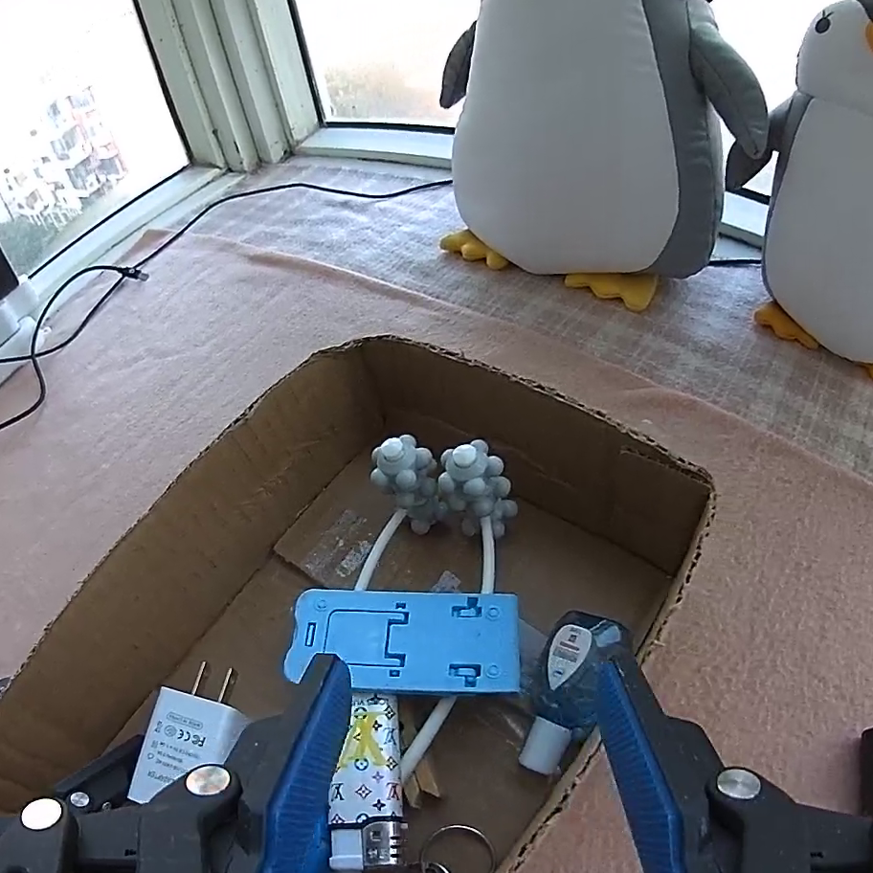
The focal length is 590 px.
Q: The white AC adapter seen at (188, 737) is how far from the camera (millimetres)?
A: About 183 mm.
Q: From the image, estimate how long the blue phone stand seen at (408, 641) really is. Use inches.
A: About 3.0 in.
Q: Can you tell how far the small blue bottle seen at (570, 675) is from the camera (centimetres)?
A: About 18.5 cm.
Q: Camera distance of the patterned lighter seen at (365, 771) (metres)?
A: About 0.169 m.
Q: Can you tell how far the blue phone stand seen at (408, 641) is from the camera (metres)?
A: About 0.192 m.
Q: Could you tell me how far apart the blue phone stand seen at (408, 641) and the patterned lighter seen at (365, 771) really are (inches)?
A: About 1.8 in.
